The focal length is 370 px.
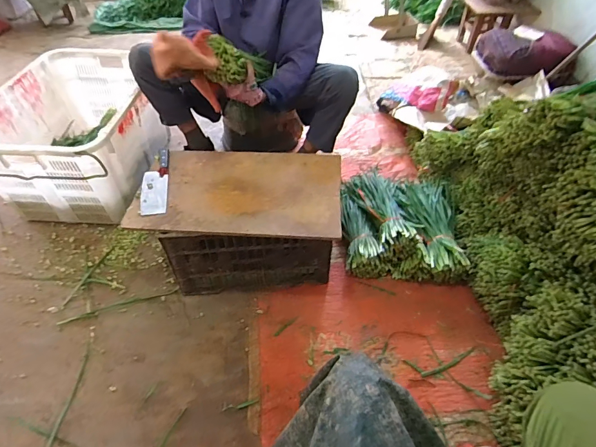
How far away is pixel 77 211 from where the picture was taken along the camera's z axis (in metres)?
1.290

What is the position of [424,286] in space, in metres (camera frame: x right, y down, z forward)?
(0.403, 0.202, 1.170)

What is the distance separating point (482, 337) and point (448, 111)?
3.548 feet

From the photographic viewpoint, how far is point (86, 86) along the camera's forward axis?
1592 mm

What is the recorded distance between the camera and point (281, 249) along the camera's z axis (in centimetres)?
105.1

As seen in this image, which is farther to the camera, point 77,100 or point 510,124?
point 77,100

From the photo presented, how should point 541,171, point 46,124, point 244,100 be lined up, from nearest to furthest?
point 541,171, point 244,100, point 46,124

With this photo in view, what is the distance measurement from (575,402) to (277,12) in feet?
4.137

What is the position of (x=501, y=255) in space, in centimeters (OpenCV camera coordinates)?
(56.2, 8.8, 101.2)

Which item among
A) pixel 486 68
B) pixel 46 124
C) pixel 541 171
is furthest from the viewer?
pixel 486 68

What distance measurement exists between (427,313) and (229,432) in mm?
647

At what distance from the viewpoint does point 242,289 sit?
115.4cm

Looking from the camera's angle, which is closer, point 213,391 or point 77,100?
point 213,391

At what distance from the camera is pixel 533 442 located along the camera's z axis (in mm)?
581

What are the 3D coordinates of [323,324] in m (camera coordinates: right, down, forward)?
(0.075, 0.298, 1.085)

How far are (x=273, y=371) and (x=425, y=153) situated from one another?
991 mm

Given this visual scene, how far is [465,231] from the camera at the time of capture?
1.177 meters

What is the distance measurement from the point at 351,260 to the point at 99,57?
1333 millimetres

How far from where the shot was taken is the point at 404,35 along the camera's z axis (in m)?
2.448

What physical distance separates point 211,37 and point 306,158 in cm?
41.4

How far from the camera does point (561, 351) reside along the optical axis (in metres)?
0.829

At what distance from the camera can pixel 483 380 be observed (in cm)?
98.8
